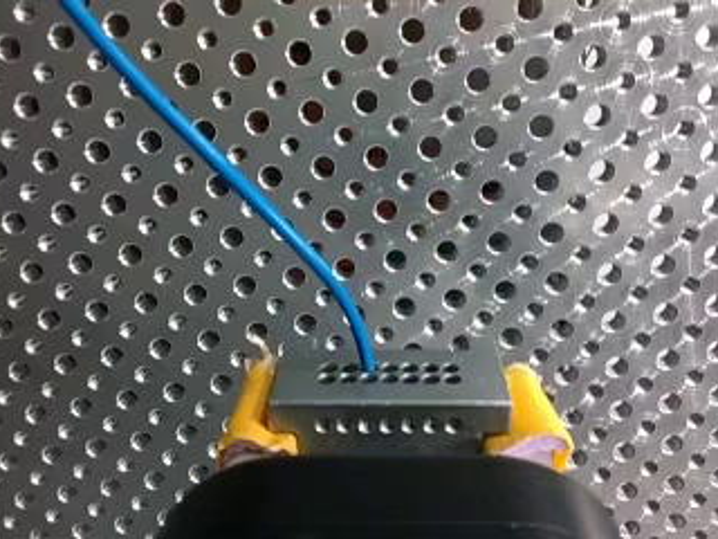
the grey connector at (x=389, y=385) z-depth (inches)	5.0
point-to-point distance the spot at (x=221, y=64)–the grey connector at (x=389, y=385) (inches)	6.3
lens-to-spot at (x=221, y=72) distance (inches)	9.6
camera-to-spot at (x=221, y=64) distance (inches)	9.5
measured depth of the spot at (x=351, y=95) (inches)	9.6
